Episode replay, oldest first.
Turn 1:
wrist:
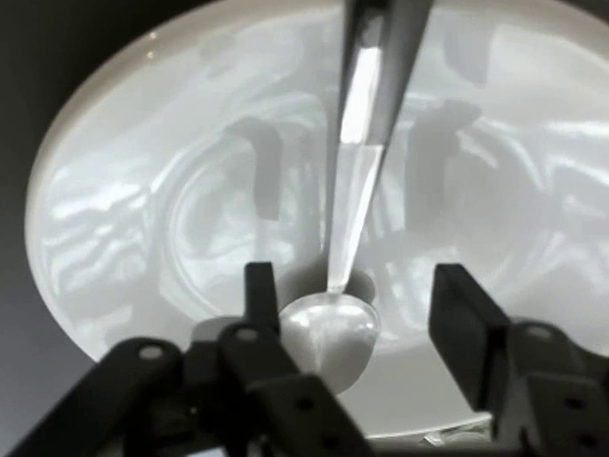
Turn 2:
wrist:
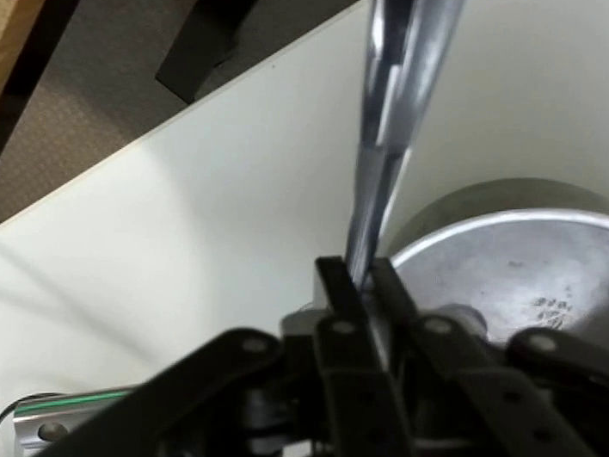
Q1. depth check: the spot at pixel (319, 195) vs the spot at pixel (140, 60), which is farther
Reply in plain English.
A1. The spot at pixel (140, 60) is further.

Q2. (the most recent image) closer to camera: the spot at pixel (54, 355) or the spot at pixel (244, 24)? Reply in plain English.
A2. the spot at pixel (54, 355)

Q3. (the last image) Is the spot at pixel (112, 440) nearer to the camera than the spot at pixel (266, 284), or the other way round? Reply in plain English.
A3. The spot at pixel (112, 440), by the look of it.

